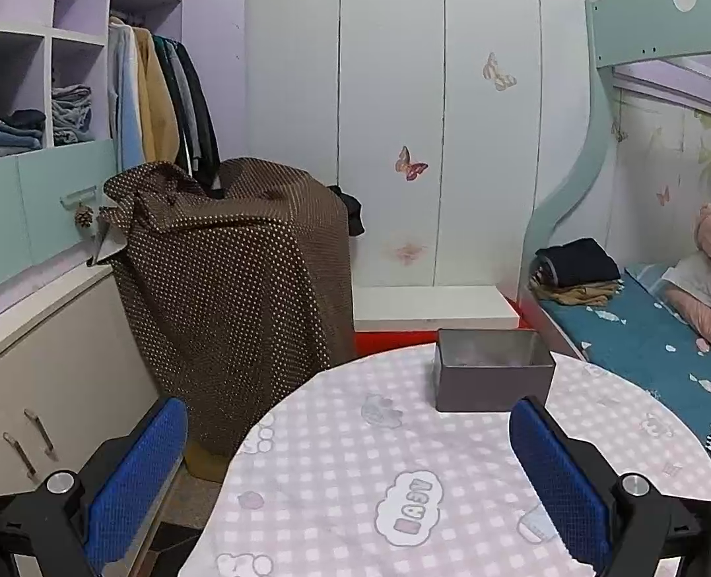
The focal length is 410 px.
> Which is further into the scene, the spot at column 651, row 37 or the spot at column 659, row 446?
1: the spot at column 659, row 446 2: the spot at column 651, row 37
2
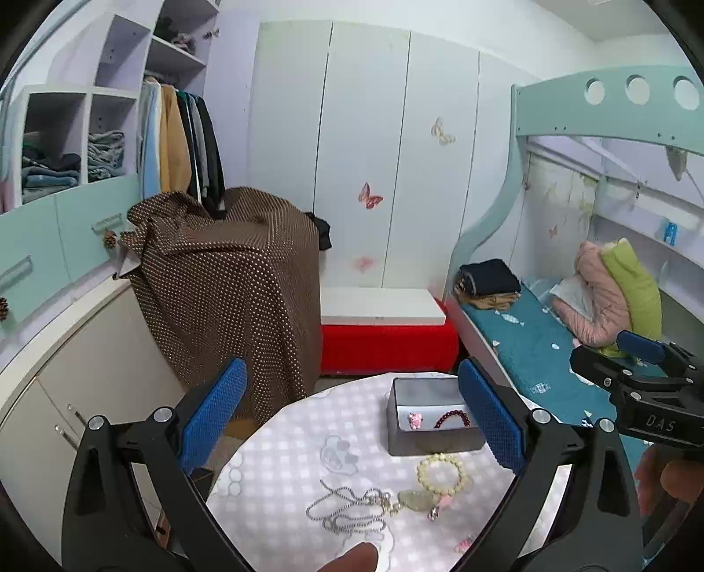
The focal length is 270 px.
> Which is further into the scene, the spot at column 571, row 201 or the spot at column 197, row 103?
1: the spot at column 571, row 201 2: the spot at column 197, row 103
1
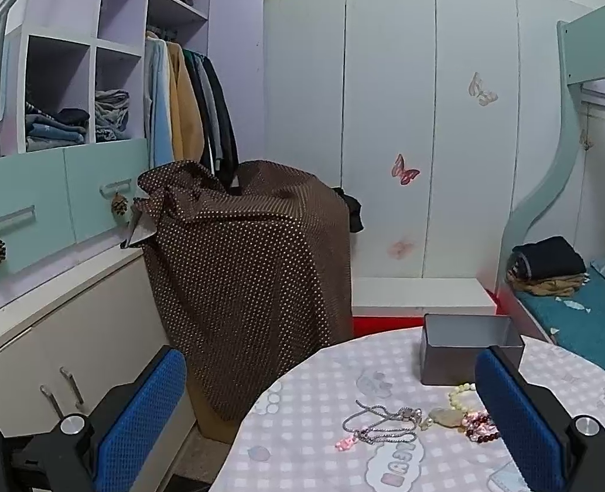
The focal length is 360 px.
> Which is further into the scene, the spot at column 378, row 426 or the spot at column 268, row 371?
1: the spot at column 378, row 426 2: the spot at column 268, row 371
2
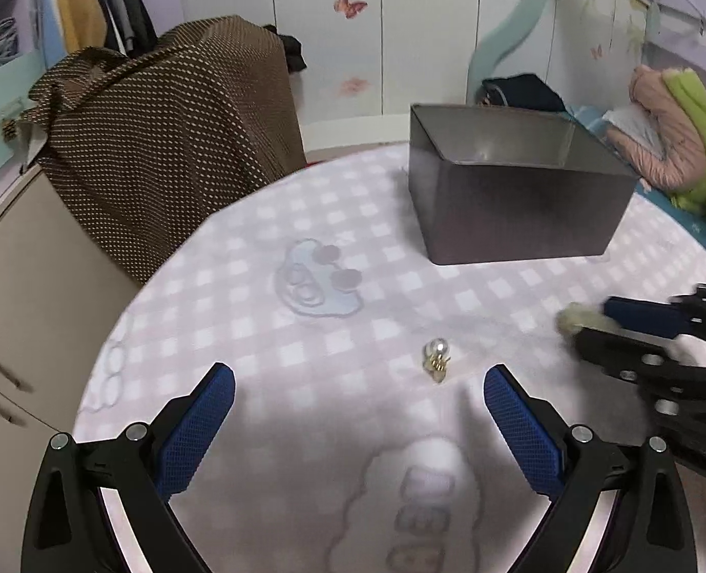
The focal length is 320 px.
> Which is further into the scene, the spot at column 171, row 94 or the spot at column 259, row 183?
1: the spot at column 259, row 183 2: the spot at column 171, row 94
1
